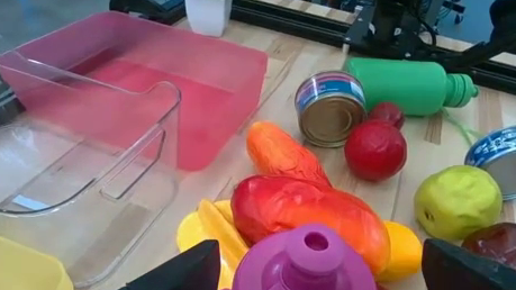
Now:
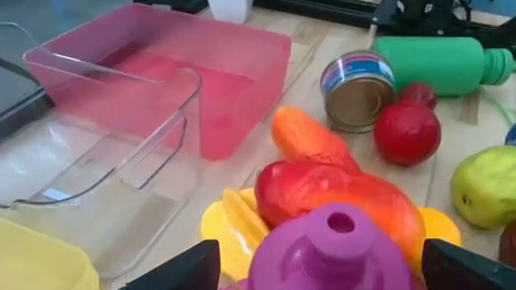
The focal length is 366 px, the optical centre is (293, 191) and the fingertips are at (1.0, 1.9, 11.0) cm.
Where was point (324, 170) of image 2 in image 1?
[297, 185]
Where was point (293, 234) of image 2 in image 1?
[273, 249]
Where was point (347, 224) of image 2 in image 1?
[321, 243]
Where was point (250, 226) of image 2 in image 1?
[225, 237]
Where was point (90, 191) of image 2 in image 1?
[69, 201]
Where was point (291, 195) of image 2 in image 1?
[267, 209]
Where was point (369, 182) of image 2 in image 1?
[339, 198]
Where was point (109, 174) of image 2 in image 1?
[89, 185]
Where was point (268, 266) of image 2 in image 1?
[250, 278]
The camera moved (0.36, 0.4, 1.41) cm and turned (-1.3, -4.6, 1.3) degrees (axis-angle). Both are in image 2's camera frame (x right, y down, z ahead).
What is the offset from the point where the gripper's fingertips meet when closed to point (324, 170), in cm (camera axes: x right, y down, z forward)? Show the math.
In image 1: (297, 185)
Lens distortion: small
With the camera's turn undone = (297, 185) rotated by (1.3, 4.6, -1.3) degrees = (326, 176)
Parallax in y = 176 − 170 = 6 px, too small to triangulate
Depth by eye ≈ 23.7 cm
Right of the camera = (x − centre x) × depth / focal length = (324 − 293) × 23.7 / 366 = 2.0 cm
Down from the camera = (y − centre y) × depth / focal length = (170 − 191) × 23.7 / 366 = -1.4 cm
From the fingertips = (right, down, depth) − fingertips = (2.0, -1.4, 23.7) − (1.0, 1.9, 11.0) = (1.0, -3.3, 12.7) cm
If I closed now, would that point be between the fingertips? no
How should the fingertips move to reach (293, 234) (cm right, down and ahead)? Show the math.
In image 1: (273, 249)
Lens distortion: small, but there's too little parallax to triangulate reliably
Depth by eye ≈ 10.6 cm
Right of the camera = (x − centre x) × depth / focal length = (293 − 293) × 10.6 / 366 = 0.0 cm
Down from the camera = (y − centre y) × depth / focal length = (234 − 191) × 10.6 / 366 = 1.2 cm
From the fingertips = (right, down, depth) − fingertips = (0.0, 1.2, 10.6) − (1.0, 1.9, 11.0) = (-1.0, -0.7, -0.4) cm
If I closed now, would that point be between the fingertips? yes
